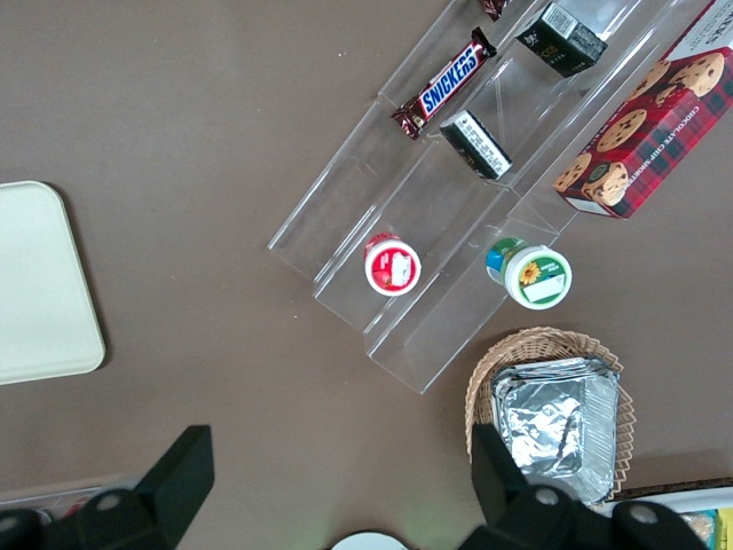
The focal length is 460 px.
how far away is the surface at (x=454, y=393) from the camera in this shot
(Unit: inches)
25.5 in
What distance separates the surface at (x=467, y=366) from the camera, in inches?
25.3 in
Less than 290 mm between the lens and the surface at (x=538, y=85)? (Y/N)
N
